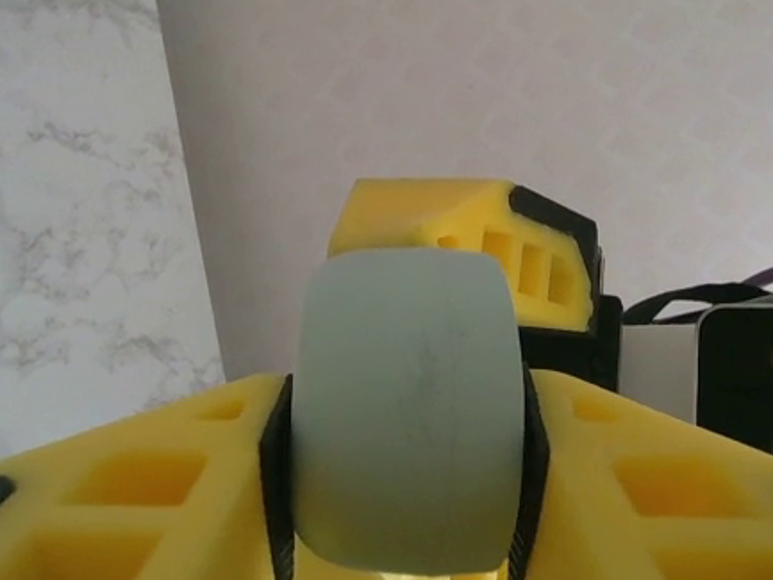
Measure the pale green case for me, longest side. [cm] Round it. ~4 cm
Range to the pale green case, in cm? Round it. ~8 cm
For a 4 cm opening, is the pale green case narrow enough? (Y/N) Y
